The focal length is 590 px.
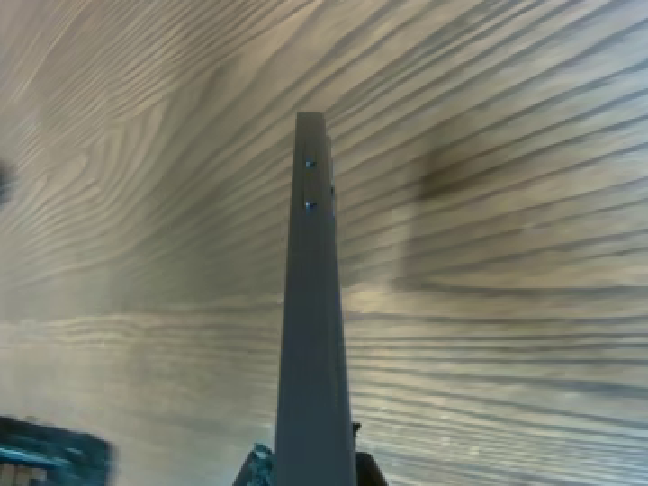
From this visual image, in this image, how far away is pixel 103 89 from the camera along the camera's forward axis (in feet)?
1.31

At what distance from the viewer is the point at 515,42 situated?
0.19 metres

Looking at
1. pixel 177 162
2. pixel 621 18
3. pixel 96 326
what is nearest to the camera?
pixel 621 18

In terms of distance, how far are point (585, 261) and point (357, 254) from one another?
0.316ft

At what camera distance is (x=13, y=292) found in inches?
24.20

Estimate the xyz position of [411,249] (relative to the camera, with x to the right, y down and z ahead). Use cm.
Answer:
(3.4, 0.3, 23.0)

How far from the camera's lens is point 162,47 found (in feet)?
1.12

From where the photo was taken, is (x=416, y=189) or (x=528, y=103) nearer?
(x=528, y=103)

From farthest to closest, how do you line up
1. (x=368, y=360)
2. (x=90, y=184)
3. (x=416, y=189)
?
(x=90, y=184), (x=368, y=360), (x=416, y=189)

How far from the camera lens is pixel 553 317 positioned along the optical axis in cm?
19.1

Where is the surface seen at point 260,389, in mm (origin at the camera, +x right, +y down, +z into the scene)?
(-34, 80, 314)

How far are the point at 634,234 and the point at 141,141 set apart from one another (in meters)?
0.29

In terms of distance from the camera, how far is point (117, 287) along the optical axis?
1.395ft

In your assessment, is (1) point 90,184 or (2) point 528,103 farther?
(1) point 90,184

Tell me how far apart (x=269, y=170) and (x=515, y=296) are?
0.14 metres

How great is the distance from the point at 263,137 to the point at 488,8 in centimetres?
12.6

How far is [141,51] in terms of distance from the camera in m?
0.36

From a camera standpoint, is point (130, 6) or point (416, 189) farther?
point (130, 6)

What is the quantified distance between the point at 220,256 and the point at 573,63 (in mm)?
208

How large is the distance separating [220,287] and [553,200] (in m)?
0.20

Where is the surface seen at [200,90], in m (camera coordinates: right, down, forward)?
(-0.066, -0.081, 0.318)

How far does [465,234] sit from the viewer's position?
21.2 cm

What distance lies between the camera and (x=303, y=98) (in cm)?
26.2
